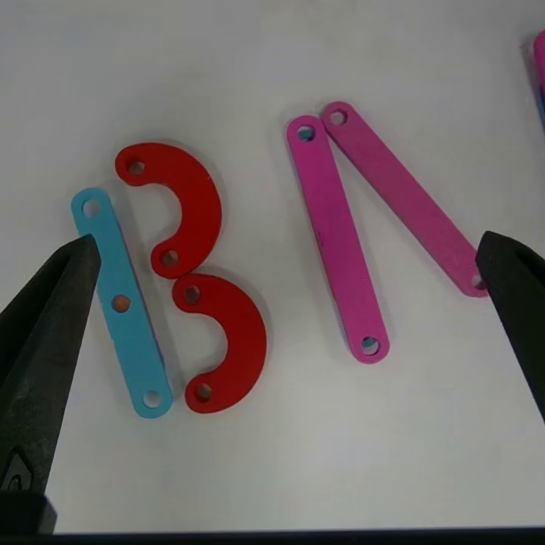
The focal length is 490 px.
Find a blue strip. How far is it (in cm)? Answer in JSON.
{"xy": [129, 326], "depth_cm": 24.6}
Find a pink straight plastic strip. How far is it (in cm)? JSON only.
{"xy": [335, 232], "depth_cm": 25.2}
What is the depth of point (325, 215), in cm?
25.2
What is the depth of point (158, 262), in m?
0.251
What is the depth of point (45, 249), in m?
0.259
